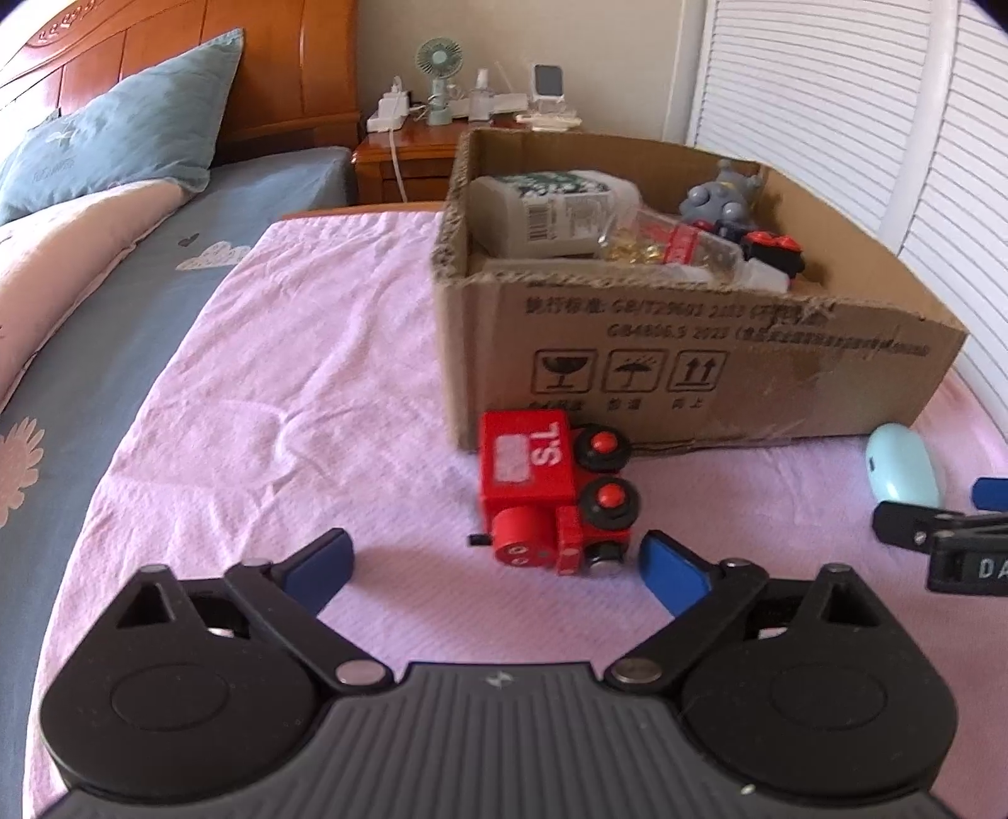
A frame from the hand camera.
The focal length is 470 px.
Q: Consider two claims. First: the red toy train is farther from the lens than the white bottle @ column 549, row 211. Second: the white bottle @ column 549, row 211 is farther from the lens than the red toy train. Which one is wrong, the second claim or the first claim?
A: The first claim.
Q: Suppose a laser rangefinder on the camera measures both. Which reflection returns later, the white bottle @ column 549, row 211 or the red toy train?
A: The white bottle.
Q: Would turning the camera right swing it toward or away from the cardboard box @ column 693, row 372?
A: Toward.
